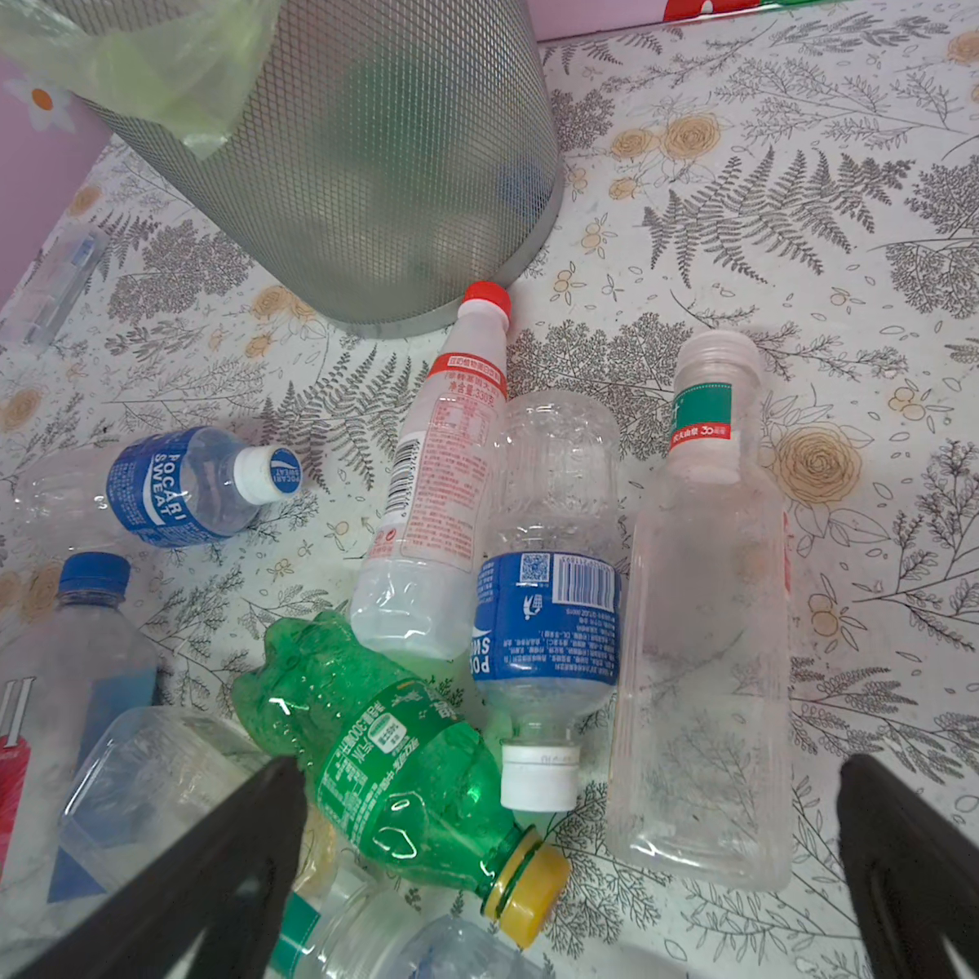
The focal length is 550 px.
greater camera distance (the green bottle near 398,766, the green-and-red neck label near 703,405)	green-and-red neck label
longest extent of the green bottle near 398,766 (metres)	0.16
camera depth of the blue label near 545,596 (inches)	8
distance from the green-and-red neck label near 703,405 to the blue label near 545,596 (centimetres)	10
